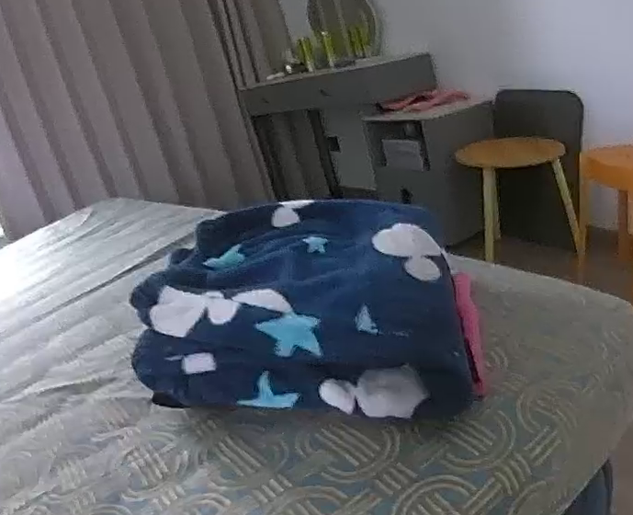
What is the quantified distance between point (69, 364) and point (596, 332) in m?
0.57

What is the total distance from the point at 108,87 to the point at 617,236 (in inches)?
82.95

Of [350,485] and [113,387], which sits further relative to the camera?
[113,387]

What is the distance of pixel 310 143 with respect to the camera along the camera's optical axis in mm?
2971

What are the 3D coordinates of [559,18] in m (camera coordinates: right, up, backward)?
(0.811, 0.830, -1.669)

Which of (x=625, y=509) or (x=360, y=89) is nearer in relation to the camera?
(x=625, y=509)

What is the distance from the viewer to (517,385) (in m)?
0.39

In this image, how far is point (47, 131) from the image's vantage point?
220.2 centimetres

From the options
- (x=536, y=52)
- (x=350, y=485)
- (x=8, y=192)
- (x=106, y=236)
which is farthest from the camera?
(x=8, y=192)

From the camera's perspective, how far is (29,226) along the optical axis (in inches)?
87.13

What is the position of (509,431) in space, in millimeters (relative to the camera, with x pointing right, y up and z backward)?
(129, -109, -346)

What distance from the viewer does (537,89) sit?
1.86 metres

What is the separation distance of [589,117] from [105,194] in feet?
6.45

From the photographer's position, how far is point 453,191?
77.90 inches

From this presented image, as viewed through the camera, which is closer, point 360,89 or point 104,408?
point 104,408

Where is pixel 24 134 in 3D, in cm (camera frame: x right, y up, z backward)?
(-120.5, 56.9, -214.5)

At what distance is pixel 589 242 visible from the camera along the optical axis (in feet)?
6.13

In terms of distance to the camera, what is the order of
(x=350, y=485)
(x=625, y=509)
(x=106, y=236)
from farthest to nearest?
(x=106, y=236), (x=625, y=509), (x=350, y=485)

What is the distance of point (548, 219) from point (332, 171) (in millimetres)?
1389

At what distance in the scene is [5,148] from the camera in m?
2.11

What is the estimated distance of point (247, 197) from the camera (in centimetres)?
283.3

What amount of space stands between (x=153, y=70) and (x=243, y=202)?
0.80 metres

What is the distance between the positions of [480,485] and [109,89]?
243.0 cm
